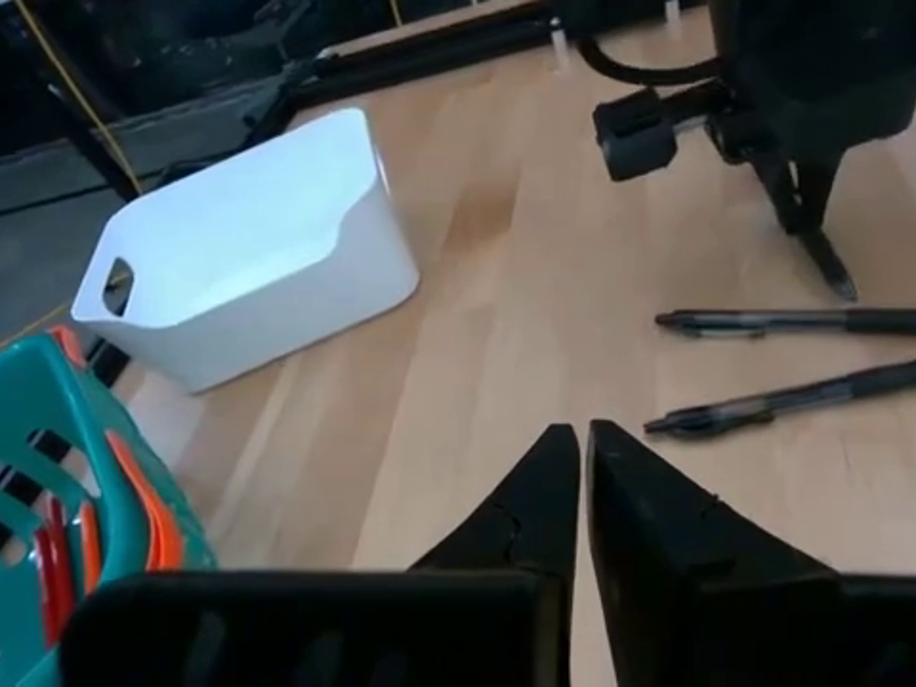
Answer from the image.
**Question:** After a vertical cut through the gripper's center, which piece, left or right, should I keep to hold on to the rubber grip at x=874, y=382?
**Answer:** right

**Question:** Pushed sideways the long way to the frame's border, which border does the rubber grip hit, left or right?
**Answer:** left

